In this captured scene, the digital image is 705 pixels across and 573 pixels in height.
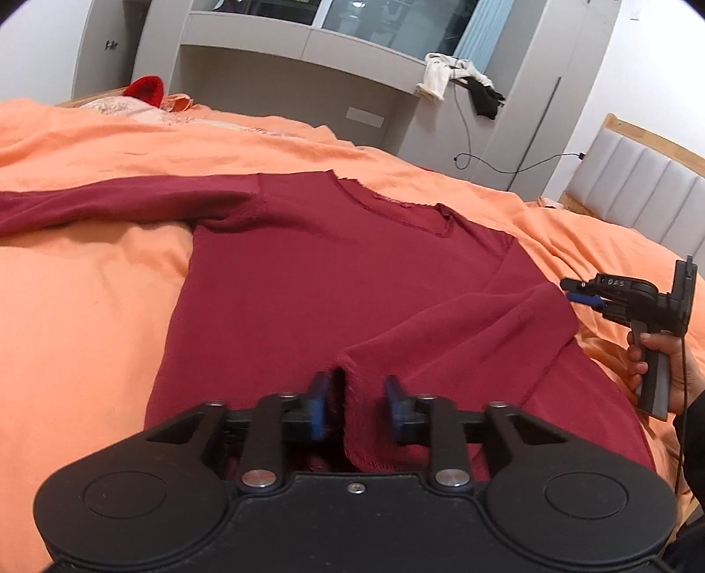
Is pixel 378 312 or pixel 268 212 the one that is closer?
pixel 378 312

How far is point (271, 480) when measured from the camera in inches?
2.39

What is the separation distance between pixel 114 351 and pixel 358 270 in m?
0.20

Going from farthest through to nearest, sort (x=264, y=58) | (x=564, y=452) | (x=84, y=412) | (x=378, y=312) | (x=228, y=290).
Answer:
(x=264, y=58) → (x=378, y=312) → (x=228, y=290) → (x=84, y=412) → (x=564, y=452)

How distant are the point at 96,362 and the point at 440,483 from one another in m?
0.14

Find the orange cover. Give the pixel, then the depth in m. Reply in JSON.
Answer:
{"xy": [88, 300], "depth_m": 0.135}

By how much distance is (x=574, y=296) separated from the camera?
350 millimetres

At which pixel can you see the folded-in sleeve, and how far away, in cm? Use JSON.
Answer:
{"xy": [445, 335], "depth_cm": 21.2}

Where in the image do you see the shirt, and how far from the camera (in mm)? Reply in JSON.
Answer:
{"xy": [309, 282], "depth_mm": 240}

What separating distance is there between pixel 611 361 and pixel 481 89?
1749 millimetres

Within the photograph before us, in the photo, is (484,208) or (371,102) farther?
(371,102)

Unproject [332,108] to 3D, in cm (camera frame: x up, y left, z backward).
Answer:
(132.4, 17.7, -197.0)

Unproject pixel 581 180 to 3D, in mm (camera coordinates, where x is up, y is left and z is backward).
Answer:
(605, -1101, -1269)

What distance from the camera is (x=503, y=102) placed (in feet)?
5.00

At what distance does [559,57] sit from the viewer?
4.290 feet

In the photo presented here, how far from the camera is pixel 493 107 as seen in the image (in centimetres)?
151.5

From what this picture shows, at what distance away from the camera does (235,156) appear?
415mm

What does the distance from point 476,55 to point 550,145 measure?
80.1cm

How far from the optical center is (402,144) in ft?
5.53

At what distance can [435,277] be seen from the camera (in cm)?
31.8
